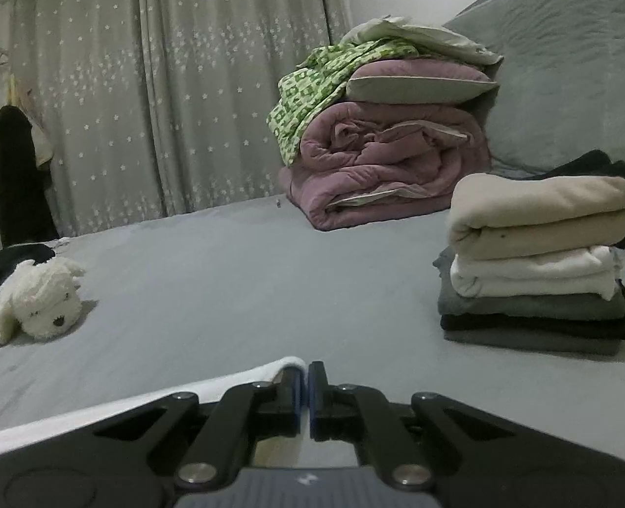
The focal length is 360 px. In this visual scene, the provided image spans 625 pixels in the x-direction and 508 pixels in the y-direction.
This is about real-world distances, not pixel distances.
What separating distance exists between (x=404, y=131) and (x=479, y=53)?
347 mm

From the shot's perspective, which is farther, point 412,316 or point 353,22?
point 353,22

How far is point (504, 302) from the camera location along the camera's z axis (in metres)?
0.314

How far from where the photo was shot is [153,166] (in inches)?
84.37

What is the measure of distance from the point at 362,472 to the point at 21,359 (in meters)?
0.564

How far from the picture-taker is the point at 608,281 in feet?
0.827

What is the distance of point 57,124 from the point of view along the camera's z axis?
6.378 feet

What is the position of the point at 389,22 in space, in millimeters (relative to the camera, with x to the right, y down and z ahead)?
(186, -563, 744)

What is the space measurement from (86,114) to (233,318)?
229.1 centimetres

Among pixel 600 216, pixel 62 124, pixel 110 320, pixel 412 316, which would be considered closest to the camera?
pixel 600 216

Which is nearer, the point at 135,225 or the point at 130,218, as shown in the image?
the point at 135,225

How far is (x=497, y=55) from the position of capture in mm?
820

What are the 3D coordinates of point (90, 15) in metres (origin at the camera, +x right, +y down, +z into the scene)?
(-1.504, -1.690, 1.767)

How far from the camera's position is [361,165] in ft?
2.764

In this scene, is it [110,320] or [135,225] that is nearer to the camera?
[110,320]

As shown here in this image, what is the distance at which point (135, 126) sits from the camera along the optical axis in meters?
2.051

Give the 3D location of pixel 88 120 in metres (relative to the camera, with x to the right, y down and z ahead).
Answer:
(-1.471, -0.914, 1.980)

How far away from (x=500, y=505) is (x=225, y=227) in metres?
1.017

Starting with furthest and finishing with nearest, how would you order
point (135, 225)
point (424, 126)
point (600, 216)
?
1. point (135, 225)
2. point (424, 126)
3. point (600, 216)

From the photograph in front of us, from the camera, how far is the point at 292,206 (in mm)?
1188

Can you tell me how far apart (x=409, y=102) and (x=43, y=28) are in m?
2.667

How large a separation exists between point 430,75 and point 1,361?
3.426 ft

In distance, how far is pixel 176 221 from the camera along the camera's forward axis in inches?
49.04
